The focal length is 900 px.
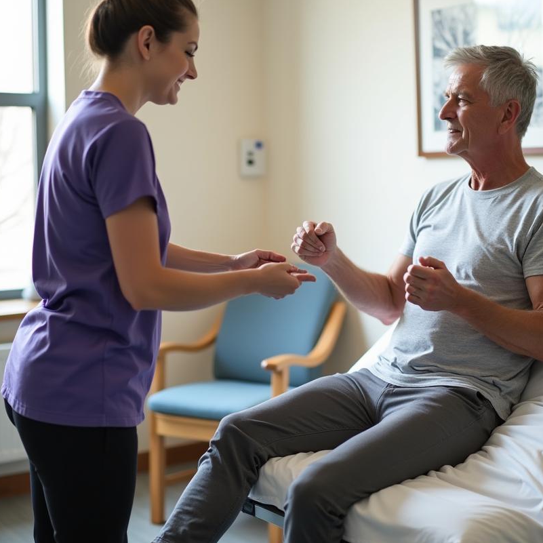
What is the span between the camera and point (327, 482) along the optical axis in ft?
6.03

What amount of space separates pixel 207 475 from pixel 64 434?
1.71 feet

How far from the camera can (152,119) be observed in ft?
12.4

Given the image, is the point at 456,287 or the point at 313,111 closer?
the point at 456,287

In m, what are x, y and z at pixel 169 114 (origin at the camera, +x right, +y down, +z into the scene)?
(-0.44, -0.67, 3.82)

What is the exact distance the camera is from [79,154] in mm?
1537

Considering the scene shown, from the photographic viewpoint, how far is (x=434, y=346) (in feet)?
7.21

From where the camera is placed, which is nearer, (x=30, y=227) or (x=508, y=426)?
(x=508, y=426)

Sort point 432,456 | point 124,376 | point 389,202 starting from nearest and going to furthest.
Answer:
point 124,376, point 432,456, point 389,202

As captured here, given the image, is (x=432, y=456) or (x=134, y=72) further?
(x=432, y=456)

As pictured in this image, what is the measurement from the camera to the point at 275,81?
4028mm

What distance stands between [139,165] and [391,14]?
6.96 feet

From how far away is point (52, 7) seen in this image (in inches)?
143

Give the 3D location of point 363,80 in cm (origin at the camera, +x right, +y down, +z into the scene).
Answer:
(36, -76, 353)

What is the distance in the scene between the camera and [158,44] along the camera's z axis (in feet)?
5.37

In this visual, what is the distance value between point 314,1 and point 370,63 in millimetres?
457

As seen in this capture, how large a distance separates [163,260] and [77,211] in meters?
0.19

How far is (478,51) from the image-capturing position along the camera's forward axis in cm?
231

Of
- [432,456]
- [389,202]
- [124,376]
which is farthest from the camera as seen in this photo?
[389,202]

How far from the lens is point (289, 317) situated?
3.65 m

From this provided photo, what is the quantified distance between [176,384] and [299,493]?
7.17ft

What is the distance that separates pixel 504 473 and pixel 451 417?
19 centimetres

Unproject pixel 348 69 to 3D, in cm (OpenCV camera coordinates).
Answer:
(31, -82, 360)
